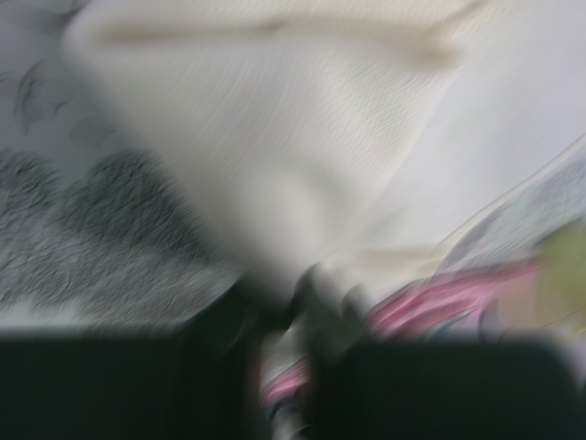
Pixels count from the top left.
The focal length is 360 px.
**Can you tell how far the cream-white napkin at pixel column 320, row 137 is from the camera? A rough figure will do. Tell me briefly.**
Maybe 3 inches.

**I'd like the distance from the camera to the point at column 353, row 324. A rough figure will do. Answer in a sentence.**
The depth is 3 inches.

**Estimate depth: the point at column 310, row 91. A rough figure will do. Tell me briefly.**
Maybe 3 inches.

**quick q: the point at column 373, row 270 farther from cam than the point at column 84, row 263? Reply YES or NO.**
YES.

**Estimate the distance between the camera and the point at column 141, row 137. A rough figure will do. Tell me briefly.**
Approximately 3 inches.

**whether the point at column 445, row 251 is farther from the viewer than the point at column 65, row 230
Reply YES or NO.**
YES.

